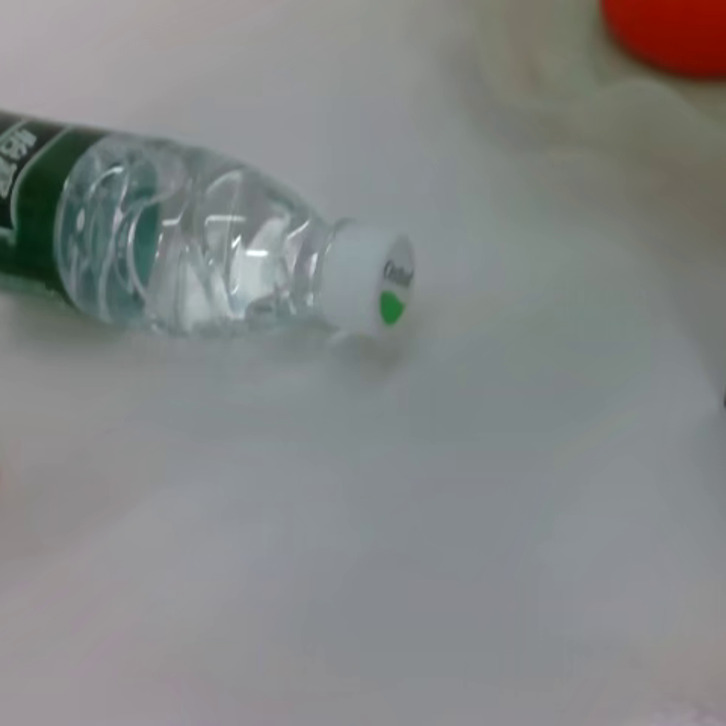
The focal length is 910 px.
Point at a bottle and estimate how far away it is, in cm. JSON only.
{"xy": [155, 265], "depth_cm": 27.1}
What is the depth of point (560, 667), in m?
0.235
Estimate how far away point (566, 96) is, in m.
0.357
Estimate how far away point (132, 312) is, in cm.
27.9
